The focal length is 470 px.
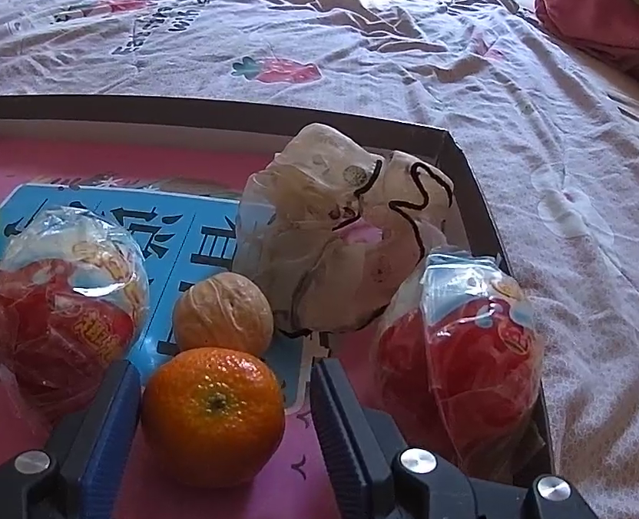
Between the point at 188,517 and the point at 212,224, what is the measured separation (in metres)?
0.134

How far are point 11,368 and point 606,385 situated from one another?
21.9 cm

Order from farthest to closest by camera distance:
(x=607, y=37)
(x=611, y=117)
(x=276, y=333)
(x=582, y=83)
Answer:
(x=607, y=37), (x=582, y=83), (x=611, y=117), (x=276, y=333)

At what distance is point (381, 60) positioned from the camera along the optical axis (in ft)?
1.396

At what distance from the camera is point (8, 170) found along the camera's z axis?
23.0 cm

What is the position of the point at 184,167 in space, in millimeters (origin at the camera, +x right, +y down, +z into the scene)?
(-73, -50, 247)

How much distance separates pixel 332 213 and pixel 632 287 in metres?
0.195

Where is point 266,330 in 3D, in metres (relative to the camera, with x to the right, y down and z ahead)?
(-0.016, 0.022, 0.144)

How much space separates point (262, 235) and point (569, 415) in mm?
143

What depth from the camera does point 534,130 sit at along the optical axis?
0.360 metres

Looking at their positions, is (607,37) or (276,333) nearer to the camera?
(276,333)

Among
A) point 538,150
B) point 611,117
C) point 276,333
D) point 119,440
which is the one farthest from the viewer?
point 611,117

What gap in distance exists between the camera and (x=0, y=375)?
0.339ft

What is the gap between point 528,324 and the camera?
0.388ft

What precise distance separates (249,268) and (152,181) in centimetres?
9.5

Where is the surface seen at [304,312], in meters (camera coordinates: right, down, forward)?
(-0.005, 0.018, 0.161)

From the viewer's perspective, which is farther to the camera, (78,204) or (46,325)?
(78,204)

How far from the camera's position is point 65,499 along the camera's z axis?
0.063m

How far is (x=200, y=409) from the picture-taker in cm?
10.8

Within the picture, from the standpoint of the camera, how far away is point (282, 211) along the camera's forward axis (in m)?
0.181

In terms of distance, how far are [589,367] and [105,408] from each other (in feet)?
0.621

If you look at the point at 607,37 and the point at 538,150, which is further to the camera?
the point at 607,37

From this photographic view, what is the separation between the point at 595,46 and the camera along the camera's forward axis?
0.657m
